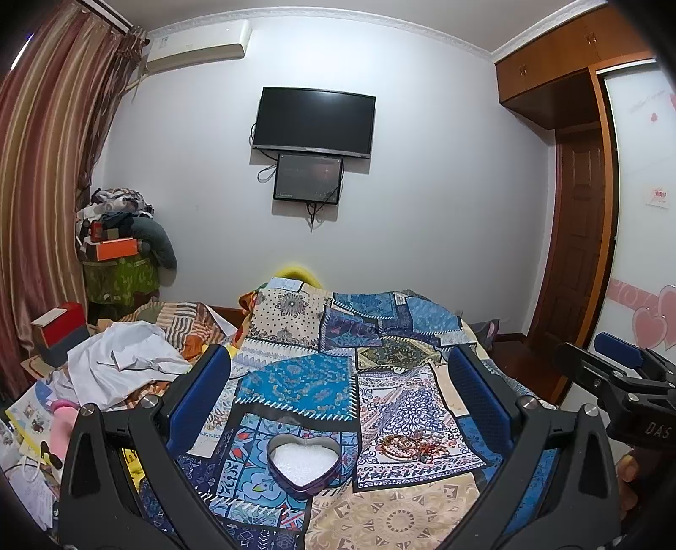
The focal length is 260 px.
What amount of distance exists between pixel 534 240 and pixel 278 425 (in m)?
2.386

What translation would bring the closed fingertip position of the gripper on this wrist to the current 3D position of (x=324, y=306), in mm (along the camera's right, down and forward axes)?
(-49, 78, 753)

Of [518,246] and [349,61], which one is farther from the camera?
[518,246]

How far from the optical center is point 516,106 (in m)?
1.423

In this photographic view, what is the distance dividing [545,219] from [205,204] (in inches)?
109.23

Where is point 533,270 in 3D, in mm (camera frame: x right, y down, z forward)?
(1767, -25, 1869)

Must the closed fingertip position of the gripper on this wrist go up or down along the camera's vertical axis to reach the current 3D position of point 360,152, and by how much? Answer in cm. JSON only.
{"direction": "up", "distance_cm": 77.0}

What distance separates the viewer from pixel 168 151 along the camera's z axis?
4.577 ft

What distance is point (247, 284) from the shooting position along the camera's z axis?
1676mm

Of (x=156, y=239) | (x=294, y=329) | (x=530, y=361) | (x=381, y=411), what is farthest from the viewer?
(x=530, y=361)

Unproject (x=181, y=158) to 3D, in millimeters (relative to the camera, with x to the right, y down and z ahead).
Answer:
(-1081, -789, 1421)

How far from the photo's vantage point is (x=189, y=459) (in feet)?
0.904

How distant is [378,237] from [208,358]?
1641 mm

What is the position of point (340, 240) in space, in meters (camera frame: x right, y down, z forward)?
(0.013, -0.211, 1.663)

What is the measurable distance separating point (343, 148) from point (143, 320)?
140.6cm

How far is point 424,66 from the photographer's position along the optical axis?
1.398m

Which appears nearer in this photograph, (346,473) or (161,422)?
(161,422)

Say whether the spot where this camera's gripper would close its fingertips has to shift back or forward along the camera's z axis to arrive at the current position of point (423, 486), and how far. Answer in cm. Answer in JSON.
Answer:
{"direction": "forward", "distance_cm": 8.0}

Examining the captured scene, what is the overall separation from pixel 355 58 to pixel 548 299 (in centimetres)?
244.1

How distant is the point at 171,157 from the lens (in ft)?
4.621

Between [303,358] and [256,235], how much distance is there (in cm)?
120.1

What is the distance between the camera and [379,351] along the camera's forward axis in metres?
0.669

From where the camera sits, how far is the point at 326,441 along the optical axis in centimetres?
31.3

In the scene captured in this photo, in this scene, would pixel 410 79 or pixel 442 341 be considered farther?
pixel 410 79

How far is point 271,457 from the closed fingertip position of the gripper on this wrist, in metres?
0.275

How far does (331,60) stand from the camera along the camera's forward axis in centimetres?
135.0

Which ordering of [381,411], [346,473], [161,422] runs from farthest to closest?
[381,411] → [346,473] → [161,422]
